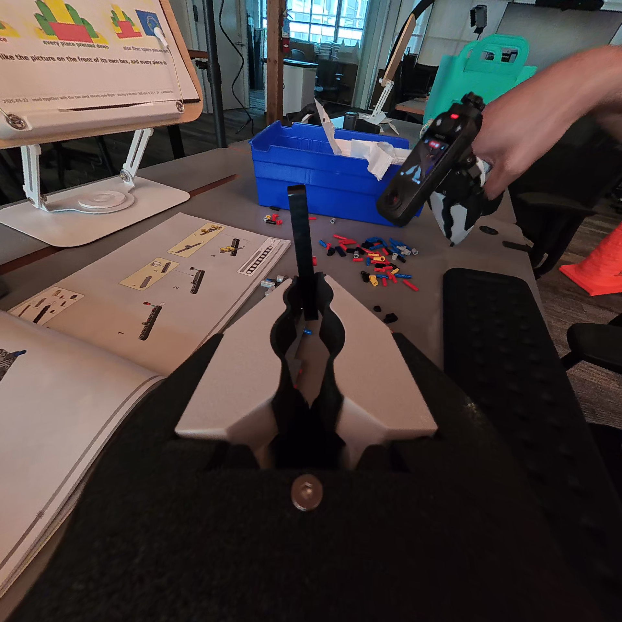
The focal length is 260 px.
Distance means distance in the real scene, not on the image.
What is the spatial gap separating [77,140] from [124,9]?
2.759 m

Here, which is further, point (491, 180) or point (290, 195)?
point (491, 180)

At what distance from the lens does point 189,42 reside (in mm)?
3616

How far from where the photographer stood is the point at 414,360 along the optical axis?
0.085m

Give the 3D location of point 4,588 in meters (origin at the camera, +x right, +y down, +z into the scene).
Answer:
(-0.153, 0.138, 0.130)

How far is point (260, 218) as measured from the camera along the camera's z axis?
17.57 inches

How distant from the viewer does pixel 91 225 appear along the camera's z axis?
0.368 m

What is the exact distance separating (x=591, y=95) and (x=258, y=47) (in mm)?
6612

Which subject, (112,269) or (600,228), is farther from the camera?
(600,228)

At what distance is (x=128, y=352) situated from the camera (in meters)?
0.229

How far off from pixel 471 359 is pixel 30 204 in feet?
2.031

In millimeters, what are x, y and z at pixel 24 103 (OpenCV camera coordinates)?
(-275, -199, 250)

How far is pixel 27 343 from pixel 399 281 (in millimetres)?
376

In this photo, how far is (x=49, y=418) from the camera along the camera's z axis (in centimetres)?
16.8

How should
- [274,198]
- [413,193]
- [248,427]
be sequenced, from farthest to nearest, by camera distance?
1. [274,198]
2. [413,193]
3. [248,427]

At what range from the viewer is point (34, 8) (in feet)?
0.832

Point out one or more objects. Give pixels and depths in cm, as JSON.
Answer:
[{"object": "table", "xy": [437, 266], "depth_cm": 39.4}, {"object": "black beam", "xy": [302, 249], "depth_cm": 12.7}, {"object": "manual", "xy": [141, 286], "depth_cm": 29.2}, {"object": "blue bin", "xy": [319, 181], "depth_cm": 42.9}]

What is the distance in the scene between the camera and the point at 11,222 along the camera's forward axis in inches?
13.86
